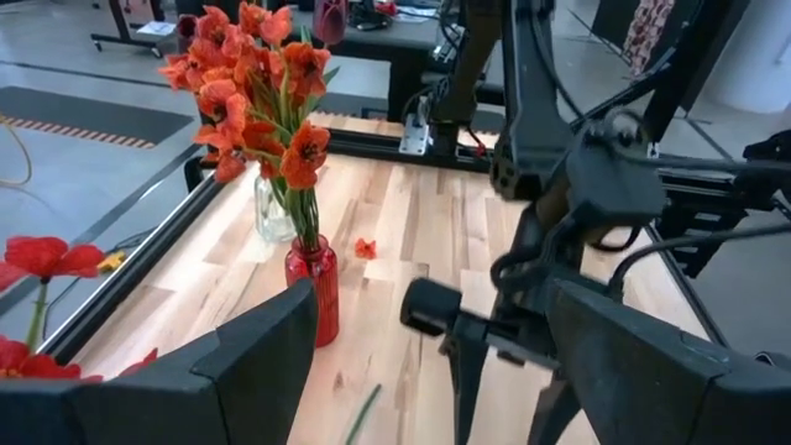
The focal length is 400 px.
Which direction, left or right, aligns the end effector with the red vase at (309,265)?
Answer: left
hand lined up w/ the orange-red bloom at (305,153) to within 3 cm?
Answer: no
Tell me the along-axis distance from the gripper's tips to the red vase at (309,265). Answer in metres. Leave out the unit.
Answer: 0.255
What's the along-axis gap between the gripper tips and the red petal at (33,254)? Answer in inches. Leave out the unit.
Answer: 1.6
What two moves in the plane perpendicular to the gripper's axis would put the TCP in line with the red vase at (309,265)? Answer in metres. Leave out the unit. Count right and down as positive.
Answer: -0.098, 0.112
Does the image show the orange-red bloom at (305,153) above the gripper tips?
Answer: yes
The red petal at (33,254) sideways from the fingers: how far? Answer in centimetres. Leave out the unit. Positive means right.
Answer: -14.8
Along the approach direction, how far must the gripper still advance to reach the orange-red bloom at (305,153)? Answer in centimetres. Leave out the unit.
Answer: 11.0
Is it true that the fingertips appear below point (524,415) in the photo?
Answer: no
